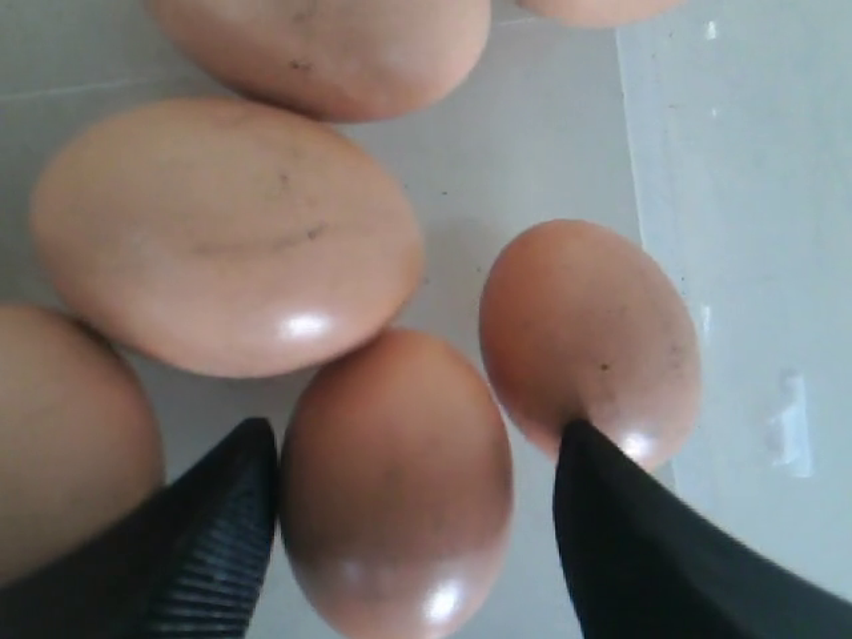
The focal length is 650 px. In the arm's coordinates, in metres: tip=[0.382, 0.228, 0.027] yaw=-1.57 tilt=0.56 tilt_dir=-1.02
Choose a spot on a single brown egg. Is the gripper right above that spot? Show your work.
Single brown egg: at (396, 481)
Going straight down, the gripper lands at: (420, 465)
Offset right in the image ≈ -0.012 m
Offset up in the image ≈ 0.003 m
Image right, in the arm's axes = (cos(yaw), sin(yaw)) = (cos(-1.57), sin(-1.57)) = (0.001, -1.000)
Image up, in the arm's axes = (-sin(yaw), cos(yaw)) = (1.000, 0.001)
Move = offset right · image right + offset up · image up = -0.012 · (0.001, -1.000) + 0.003 · (1.000, 0.001) = (0.003, 0.012) m
Target = tip + move = (0.382, 0.228) + (0.003, 0.012) = (0.385, 0.240) m
Length of the move = √(0.003² + 0.012²) = 0.012 m
Lined up (within 0.02 m)? 0.012 < 0.02, so yes
